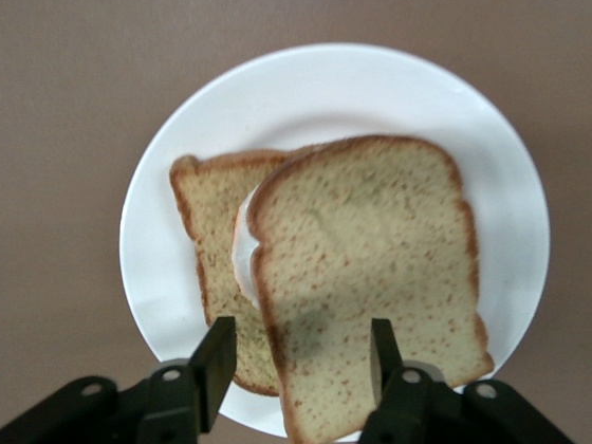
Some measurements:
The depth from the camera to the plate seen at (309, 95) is 8.0in.
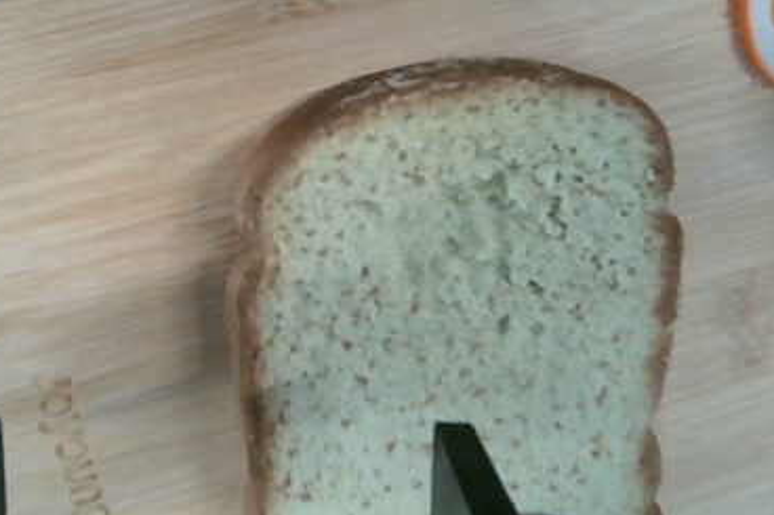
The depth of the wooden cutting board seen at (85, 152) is 6.9in.
